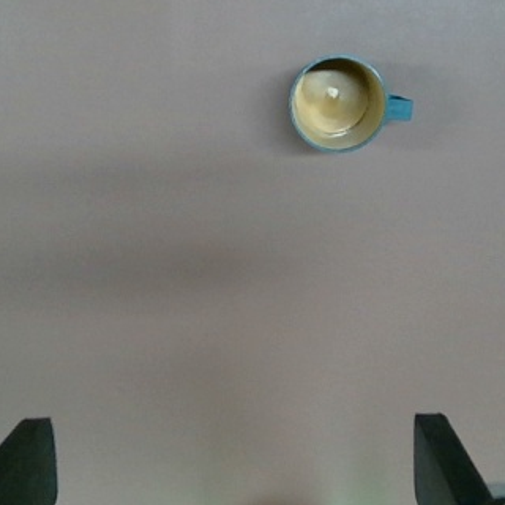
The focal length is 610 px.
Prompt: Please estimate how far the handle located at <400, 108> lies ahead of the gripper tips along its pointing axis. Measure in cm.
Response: 38.5 centimeters

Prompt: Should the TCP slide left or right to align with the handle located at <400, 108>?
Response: right

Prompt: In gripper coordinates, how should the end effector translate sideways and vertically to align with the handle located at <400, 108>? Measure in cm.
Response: right by 12.4 centimeters, up by 10.0 centimeters

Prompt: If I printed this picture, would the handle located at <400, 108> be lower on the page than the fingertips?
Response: no

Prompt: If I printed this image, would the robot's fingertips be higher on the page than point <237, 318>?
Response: no

